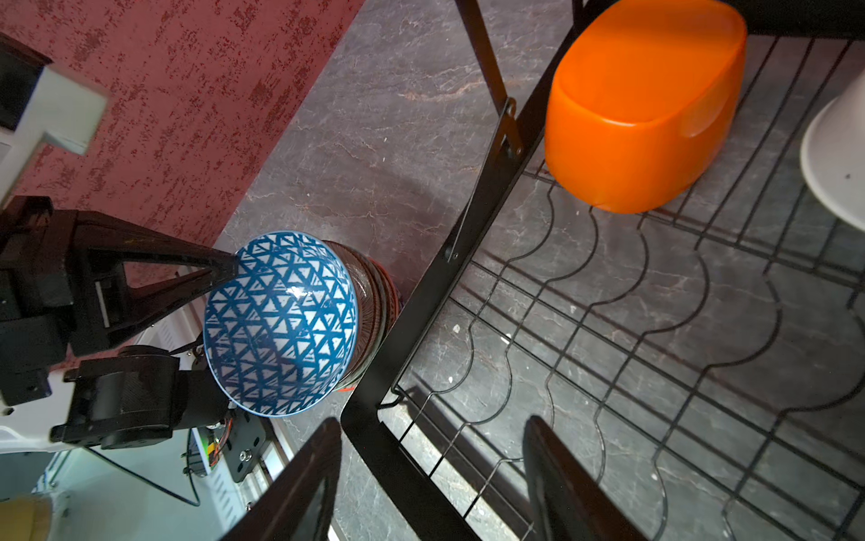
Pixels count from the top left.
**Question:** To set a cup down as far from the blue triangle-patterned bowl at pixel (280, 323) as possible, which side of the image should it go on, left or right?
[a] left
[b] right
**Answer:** b

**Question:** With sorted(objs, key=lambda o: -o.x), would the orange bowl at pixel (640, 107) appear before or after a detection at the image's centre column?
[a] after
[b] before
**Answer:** b

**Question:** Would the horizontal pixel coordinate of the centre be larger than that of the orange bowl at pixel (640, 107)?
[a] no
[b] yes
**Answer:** a

